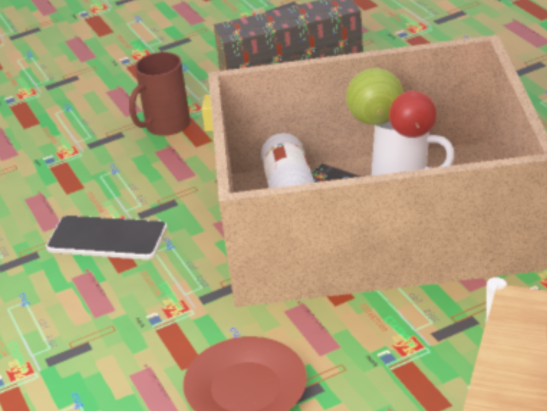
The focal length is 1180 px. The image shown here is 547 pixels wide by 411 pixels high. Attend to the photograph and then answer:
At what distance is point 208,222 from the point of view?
164.7cm

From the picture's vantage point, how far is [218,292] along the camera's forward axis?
1527 millimetres

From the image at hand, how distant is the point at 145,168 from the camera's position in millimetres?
1765

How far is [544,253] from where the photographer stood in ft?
4.89

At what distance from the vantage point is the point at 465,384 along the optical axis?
53.77 inches

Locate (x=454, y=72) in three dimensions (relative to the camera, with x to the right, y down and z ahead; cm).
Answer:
(25.0, -18.4, 165.9)

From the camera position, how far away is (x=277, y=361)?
4.611 ft

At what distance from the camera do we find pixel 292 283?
1.49m

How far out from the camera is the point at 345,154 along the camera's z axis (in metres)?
1.73

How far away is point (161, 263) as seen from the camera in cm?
158.4

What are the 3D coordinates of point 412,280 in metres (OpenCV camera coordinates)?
(0.174, 0.095, 1.500)
